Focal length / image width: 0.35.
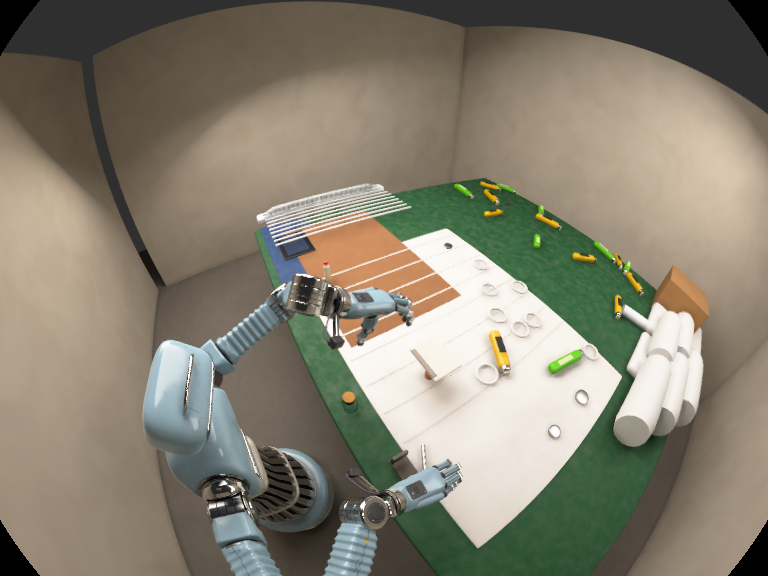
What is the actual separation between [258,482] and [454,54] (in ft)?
13.420

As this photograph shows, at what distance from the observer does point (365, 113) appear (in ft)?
8.150

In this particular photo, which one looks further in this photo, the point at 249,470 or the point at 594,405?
the point at 594,405

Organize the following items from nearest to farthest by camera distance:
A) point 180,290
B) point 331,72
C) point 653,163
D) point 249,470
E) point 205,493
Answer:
1. point 205,493
2. point 249,470
3. point 653,163
4. point 331,72
5. point 180,290

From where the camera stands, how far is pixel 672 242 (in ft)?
4.476

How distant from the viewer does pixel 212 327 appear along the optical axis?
2015mm

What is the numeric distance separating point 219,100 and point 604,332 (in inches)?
130.53

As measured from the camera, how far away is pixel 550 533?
50.7 cm

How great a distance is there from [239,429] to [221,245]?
251.6 cm

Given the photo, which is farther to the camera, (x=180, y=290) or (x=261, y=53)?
(x=180, y=290)

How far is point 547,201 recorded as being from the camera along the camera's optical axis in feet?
8.161

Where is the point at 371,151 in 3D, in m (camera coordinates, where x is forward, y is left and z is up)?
(2.826, 0.143, 1.563)

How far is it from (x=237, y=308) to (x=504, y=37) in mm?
4006

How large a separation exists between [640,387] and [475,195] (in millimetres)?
2058

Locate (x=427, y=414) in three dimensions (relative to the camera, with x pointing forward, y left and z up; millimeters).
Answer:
(883, -155, -450)

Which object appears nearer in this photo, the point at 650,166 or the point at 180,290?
the point at 650,166

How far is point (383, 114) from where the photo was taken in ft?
8.491

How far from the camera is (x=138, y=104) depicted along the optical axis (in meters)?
1.216

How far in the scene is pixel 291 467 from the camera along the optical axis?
930 mm

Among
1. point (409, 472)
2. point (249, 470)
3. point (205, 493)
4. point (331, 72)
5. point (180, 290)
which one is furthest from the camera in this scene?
point (180, 290)

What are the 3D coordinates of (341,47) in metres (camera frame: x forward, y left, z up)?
(1.868, 0.412, 2.333)

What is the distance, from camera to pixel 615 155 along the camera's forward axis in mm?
1598

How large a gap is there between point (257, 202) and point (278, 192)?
245mm
